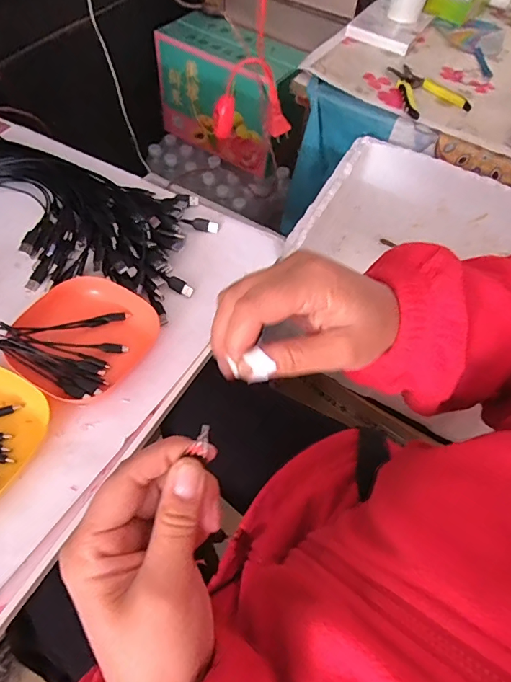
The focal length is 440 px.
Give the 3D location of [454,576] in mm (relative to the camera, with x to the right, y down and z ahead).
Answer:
(93, 110, 207)

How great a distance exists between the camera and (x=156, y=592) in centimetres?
19.3

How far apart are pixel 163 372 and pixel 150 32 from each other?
879 mm

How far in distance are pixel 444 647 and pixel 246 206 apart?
988mm

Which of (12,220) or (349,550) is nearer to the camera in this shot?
(349,550)

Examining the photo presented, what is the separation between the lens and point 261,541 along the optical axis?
41.8 centimetres

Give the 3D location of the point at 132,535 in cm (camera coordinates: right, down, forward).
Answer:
(-6.0, 9.5, 21.4)

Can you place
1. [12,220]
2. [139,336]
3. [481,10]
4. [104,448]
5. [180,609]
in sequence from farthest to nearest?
1. [481,10]
2. [12,220]
3. [139,336]
4. [104,448]
5. [180,609]

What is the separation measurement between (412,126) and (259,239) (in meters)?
0.370

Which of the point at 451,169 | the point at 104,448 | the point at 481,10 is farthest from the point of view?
the point at 481,10

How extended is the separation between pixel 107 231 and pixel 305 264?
369 mm

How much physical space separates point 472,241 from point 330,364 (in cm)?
62.9

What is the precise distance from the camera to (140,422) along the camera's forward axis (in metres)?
0.436

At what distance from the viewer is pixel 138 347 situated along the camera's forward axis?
0.483m

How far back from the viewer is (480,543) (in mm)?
214

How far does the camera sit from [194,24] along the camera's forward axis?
3.322 ft

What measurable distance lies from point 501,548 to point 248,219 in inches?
37.21

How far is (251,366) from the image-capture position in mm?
250

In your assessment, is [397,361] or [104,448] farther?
[104,448]

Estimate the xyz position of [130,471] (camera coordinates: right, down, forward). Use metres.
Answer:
(-0.061, 0.063, 0.213)

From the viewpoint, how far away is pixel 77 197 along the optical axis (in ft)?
1.871

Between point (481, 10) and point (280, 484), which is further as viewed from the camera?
point (481, 10)

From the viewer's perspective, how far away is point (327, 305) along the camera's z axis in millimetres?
246
